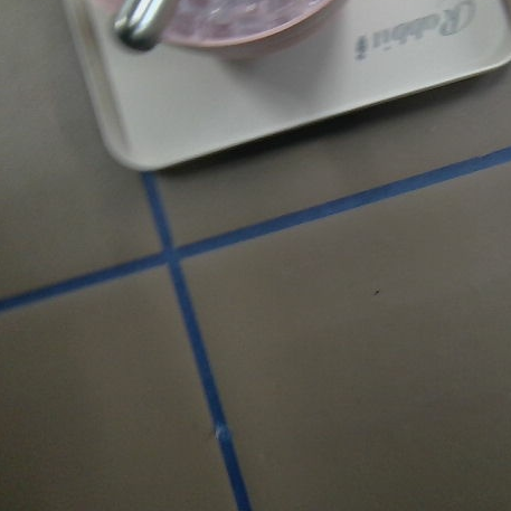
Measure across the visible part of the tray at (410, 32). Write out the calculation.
True span ≈ 28.4 cm
Opposite edges: (84, 72), (484, 72)
Apparent span = 484 - 84 = 400 px
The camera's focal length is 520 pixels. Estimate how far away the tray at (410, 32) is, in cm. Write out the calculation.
Depth = focal length × true span / apparent span = 520 × 28.4 / 400 = 36.9 cm
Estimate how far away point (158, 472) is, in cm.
37.8
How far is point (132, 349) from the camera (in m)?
0.380
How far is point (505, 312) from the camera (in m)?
0.359
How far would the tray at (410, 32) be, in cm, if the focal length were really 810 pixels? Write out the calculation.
Depth = focal length × true span / apparent span = 810 × 28.4 / 400 = 57.5 cm
